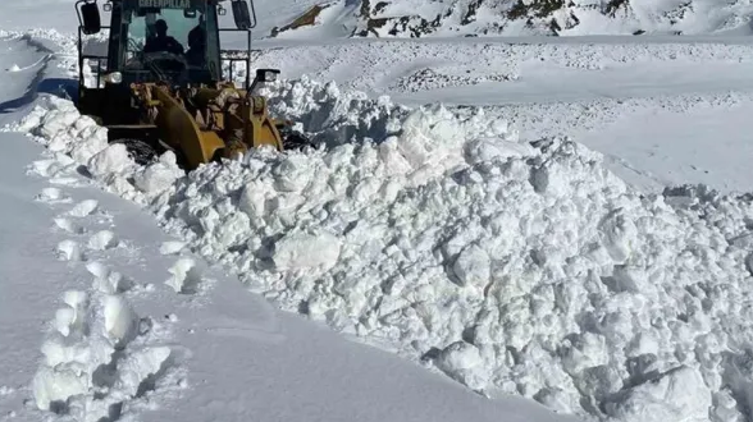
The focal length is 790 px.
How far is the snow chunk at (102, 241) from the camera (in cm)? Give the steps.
Endpoints: (88, 240), (113, 240)
Physical span ≈ 17.5 cm
Apparent span = 113 - 88 = 25 px
Distance = focal length × physical span / apparent span = 790 × 17.5 / 25 = 553.0 cm
